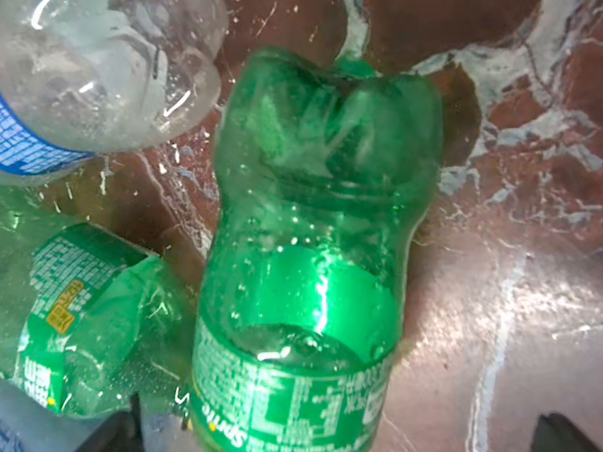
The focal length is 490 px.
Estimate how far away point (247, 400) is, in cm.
12.5
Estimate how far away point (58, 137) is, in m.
0.143
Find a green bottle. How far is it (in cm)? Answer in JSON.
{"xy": [299, 292], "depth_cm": 12.2}
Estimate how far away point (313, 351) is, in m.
0.122
